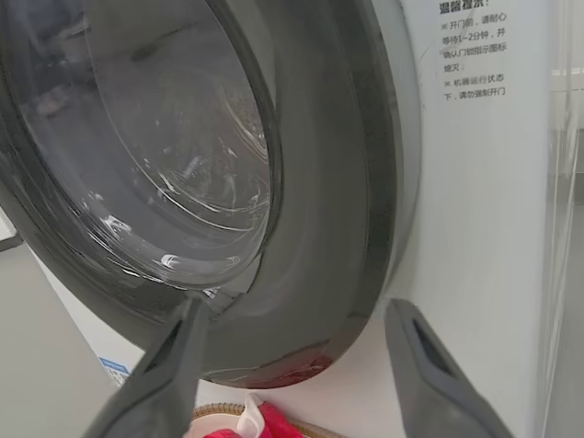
- farther one between the spot at (364, 122) and the spot at (62, 397): the spot at (62, 397)
- the spot at (552, 116) camera range: 22.1 cm
- camera range to the spot at (415, 251): 29.4 cm
- nearest pick (the spot at (298, 72), the spot at (204, 160)): the spot at (298, 72)
- the spot at (66, 276) camera distance: 49.4 cm
